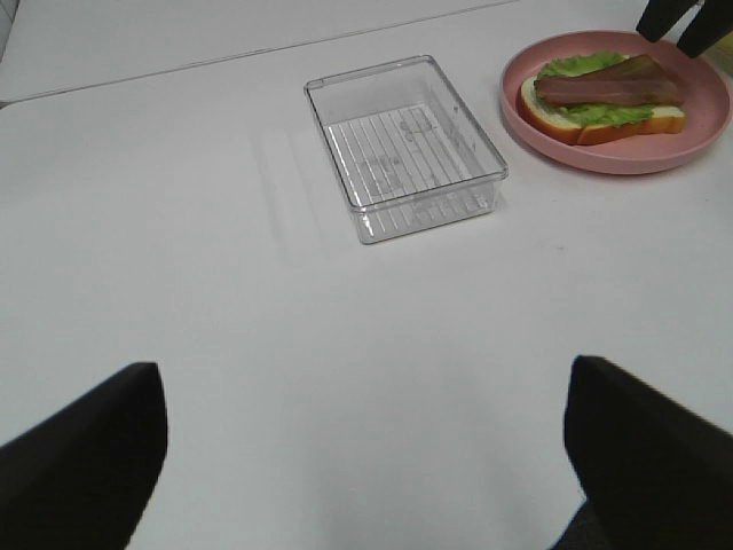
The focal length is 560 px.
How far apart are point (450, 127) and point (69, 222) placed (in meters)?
0.363

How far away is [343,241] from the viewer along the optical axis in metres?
0.479

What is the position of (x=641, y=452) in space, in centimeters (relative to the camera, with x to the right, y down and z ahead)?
(4.5, 3.3, 9.3)

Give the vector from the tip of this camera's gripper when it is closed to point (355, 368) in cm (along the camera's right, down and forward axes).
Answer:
(-0.6, 5.2, 27.8)

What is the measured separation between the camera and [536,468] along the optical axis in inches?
13.64

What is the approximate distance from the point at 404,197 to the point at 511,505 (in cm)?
22.6

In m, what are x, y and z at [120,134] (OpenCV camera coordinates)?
(-0.256, -0.121, 0.598)

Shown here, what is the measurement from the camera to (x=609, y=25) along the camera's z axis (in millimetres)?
675

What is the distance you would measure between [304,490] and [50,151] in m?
0.446

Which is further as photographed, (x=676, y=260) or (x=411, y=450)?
(x=676, y=260)

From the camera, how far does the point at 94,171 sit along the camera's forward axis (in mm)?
561

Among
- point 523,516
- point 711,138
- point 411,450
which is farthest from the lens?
point 711,138

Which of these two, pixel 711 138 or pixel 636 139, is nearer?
pixel 711 138

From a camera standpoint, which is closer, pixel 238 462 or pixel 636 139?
pixel 238 462

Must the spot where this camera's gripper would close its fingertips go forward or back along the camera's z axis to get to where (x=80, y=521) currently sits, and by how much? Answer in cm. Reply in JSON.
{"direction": "back", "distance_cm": 3.4}

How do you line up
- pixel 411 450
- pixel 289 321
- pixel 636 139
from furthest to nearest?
pixel 636 139, pixel 289 321, pixel 411 450

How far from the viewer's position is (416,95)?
0.594m

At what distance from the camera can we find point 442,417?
37.1 cm

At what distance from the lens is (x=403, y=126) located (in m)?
0.576

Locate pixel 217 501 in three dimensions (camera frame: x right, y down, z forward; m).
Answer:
(-0.090, 0.152, 0.346)

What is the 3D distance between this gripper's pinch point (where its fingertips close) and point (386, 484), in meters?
0.251

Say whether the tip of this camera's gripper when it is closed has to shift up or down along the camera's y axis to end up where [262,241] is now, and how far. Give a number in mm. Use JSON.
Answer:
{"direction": "up", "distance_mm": 39}

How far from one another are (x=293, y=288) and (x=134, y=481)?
1.132ft

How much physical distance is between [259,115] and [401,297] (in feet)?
0.933

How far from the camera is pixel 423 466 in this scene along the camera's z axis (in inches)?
13.82

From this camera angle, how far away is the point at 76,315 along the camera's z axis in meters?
0.446

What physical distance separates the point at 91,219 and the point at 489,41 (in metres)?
0.478
